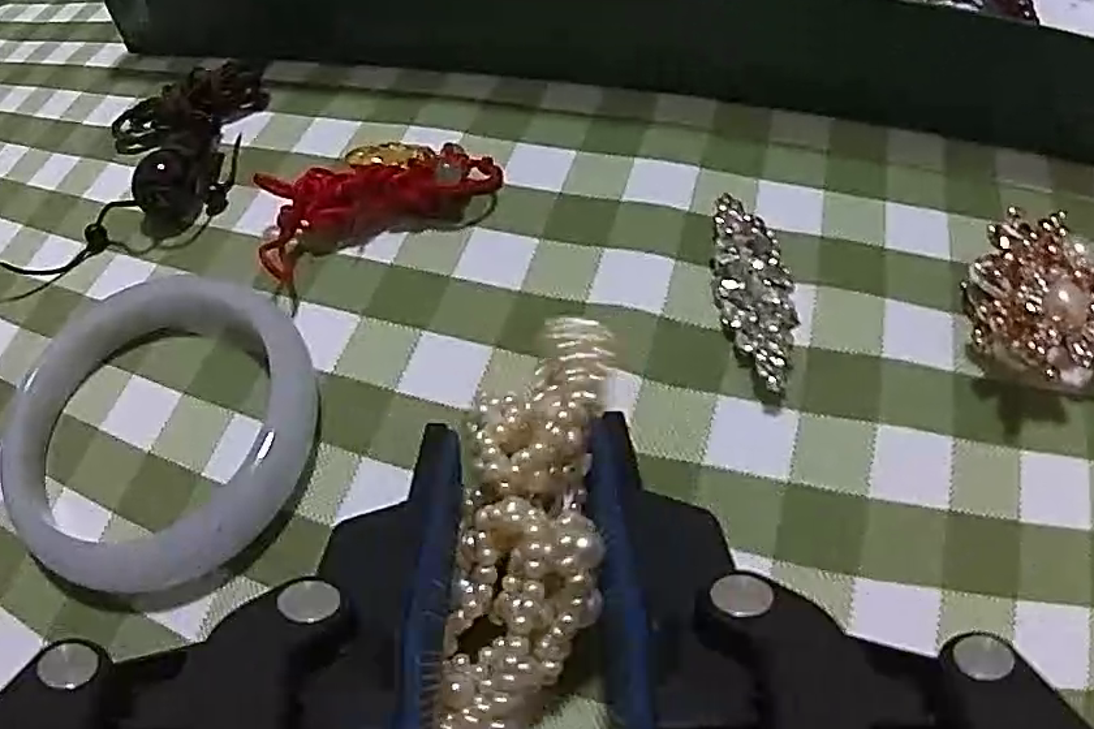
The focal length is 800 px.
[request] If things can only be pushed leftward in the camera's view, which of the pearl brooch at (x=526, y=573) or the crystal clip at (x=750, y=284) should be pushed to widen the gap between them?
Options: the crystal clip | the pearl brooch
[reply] the pearl brooch
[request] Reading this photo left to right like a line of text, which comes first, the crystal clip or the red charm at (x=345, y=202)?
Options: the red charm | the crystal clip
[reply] the red charm
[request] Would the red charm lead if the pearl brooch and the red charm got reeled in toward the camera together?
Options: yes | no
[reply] no
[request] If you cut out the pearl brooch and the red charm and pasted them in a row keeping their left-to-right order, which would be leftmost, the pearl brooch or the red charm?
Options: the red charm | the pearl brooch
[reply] the red charm
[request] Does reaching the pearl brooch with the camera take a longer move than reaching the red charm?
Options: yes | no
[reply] no
